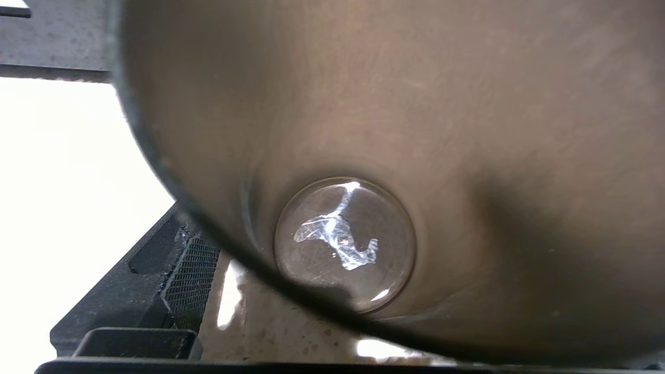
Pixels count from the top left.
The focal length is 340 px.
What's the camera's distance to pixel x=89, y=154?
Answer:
5.7 inches
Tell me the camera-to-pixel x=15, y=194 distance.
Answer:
5.3 inches
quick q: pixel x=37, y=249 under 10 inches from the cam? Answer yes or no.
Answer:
Yes
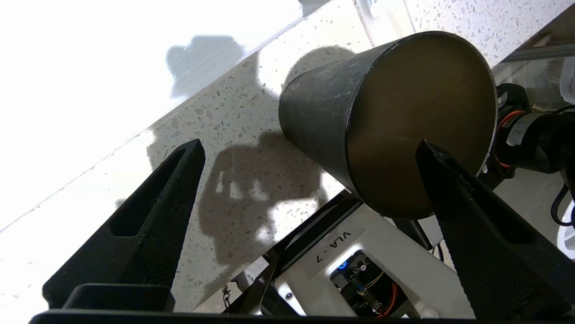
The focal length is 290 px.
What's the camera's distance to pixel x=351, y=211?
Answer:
17.7 inches
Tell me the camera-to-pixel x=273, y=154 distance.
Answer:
8.6 inches
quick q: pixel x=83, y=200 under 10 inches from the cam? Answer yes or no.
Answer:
Yes
